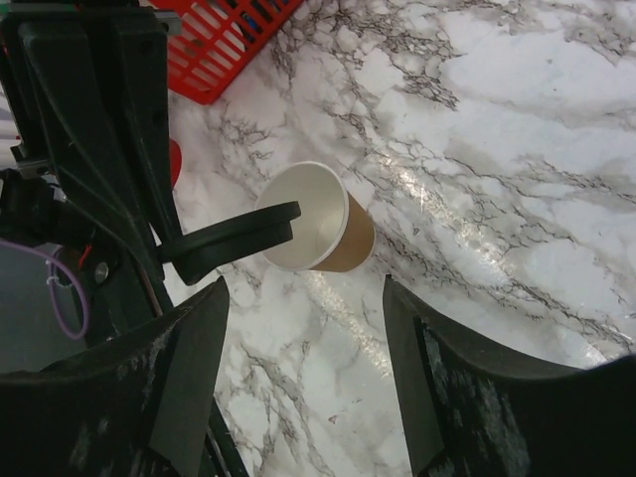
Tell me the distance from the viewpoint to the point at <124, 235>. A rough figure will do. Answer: The camera is 0.21 m from the point at <124, 235>.
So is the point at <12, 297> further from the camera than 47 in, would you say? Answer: No.
